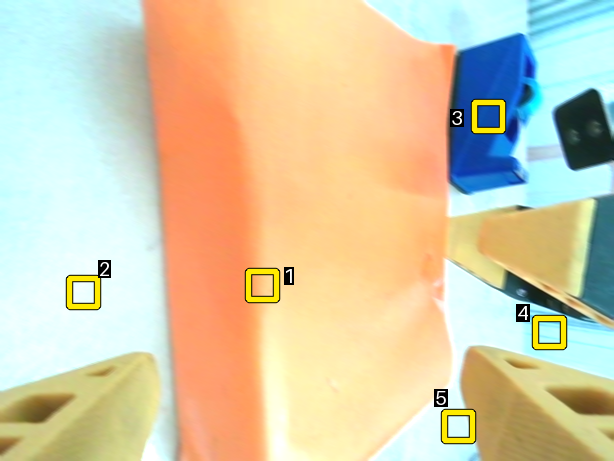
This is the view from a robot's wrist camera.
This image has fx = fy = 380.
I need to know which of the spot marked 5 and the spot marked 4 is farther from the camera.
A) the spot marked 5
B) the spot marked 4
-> B
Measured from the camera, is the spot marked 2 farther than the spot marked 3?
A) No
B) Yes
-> A
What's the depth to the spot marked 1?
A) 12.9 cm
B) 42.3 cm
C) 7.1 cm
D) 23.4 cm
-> A
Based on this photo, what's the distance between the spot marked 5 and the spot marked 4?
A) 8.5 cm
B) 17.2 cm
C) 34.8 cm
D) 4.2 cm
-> C
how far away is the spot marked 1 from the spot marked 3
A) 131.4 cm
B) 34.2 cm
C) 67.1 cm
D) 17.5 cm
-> B
